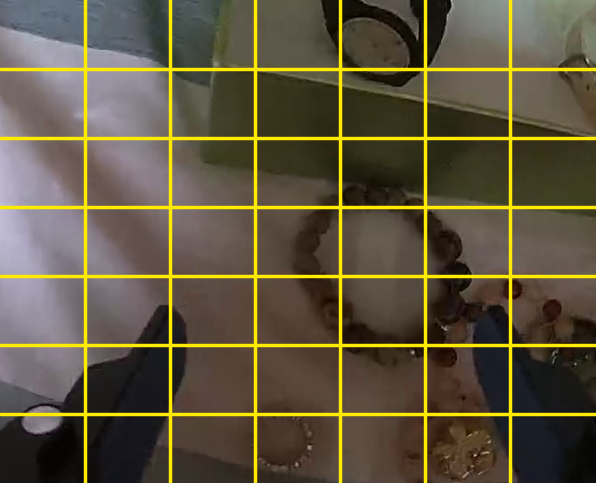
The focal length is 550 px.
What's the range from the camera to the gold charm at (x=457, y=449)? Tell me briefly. Depth: 0.180 m.
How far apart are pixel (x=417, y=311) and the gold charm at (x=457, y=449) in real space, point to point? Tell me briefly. About 0.053 m apart.
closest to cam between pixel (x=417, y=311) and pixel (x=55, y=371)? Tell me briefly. Pixel (x=55, y=371), it seems.
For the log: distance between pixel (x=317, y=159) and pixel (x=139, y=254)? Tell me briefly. roughly 0.066 m
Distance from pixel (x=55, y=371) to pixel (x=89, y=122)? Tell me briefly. Approximately 0.087 m.
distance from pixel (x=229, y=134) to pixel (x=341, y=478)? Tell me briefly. That's roughly 0.120 m.
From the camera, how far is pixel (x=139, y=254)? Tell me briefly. Maybe 0.176 m.
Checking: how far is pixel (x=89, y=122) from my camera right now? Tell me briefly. Around 0.182 m.
